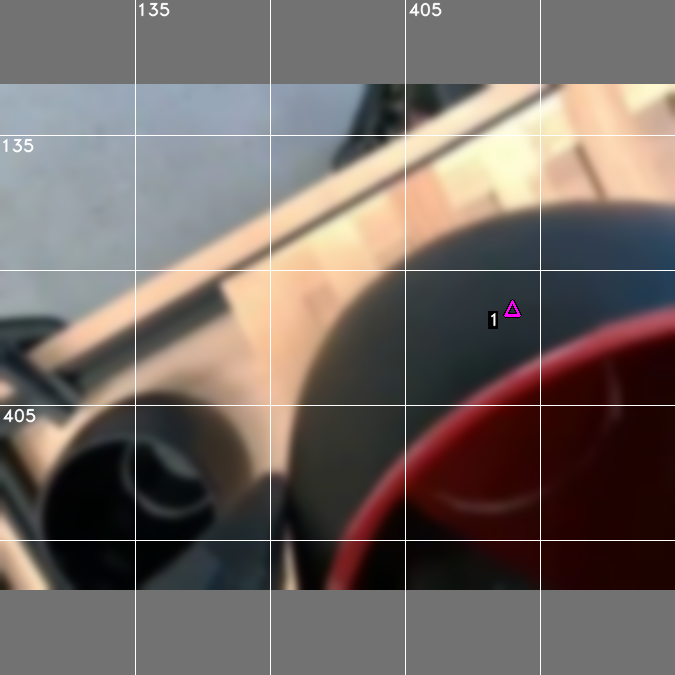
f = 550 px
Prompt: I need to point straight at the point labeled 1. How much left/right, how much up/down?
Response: right 2.4 cm, up 4.1 cm

